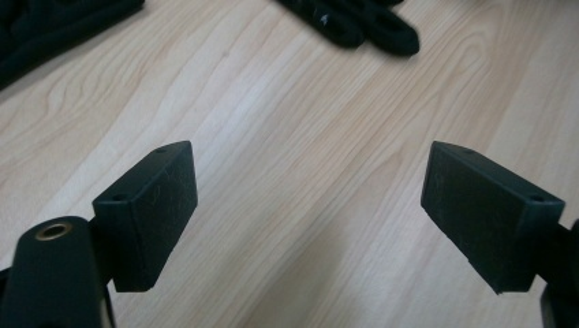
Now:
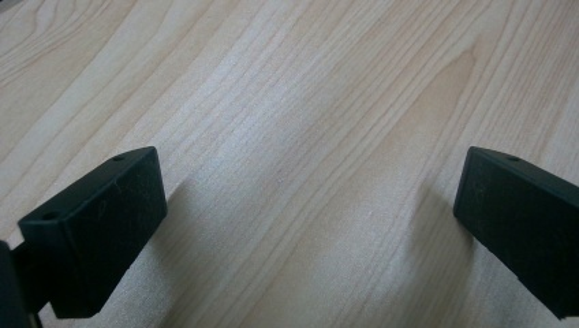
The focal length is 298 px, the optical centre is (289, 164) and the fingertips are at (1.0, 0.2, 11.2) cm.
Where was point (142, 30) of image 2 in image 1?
[139, 119]
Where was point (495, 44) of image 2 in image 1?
[417, 148]
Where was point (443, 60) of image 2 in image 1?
[377, 161]
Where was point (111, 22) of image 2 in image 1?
[113, 109]
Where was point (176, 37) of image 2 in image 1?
[168, 127]
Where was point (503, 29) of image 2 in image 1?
[425, 135]
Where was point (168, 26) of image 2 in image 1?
[162, 116]
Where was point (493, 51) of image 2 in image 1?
[416, 152]
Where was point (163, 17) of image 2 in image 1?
[157, 107]
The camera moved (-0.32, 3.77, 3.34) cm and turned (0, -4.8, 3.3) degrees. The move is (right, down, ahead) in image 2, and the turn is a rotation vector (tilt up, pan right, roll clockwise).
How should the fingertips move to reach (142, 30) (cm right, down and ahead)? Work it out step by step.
Same point in image 1: (139, 119)
Lens distortion: small
Without the rotation = (139, 119) rotated by (0, 4.8, -3.3) degrees = (167, 128)
Parallax in y = 128 - 30 = 98 px
Pixels from centre = 128 - 164 = -36 px
Depth = (focal length * move down - pixels from centre * move ahead) / parallax = (298 * 3.77 - (-36) * 3.34) / 98 = (1123.46 - (-120.24)) / 98 = 1243.7 / 98 = 12.7 cm
Right of the camera = (x - centre x) * depth / focal length = (142 - 289) * 12.7 / 298 = -6.3 cm
Down from the camera = (y - centre y) * depth / focal length = (30 - 164) * 12.7 / 298 = -5.7 cm
Offset = (right, down, depth) - fingertips = (-6.3, -5.7, 12.7) - (1.0, 0.2, 11.2) = (-7.3, -5.9, 1.5) cm
Would the fingertips close on that exact spot? no
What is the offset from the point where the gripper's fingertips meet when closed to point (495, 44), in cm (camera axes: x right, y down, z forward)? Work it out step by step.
Same point in image 1: (417, 148)
Lens distortion: small
Without the rotation = (417, 148) rotated by (0, 4.8, -3.3) degrees = (447, 139)
Parallax in y = 139 - 44 = 95 px
Pixels from centre = 139 - 164 = -25 px
Depth = (focal length * move down - pixels from centre * move ahead) / parallax = (298 * 3.77 - (-25) * 3.34) / 95 = (1123.46 - (-83.5)) / 95 = 1206.96 / 95 = 12.7 cm
Right of the camera = (x - centre x) * depth / focal length = (495 - 289) * 12.7 / 298 = 8.8 cm
Down from the camera = (y - centre y) * depth / focal length = (44 - 164) * 12.7 / 298 = -5.1 cm
Offset = (right, down, depth) - fingertips = (8.8, -5.1, 12.7) - (1.0, 0.2, 11.2) = (7.8, -5.3, 1.5) cm
Would the fingertips close on that exact spot? no
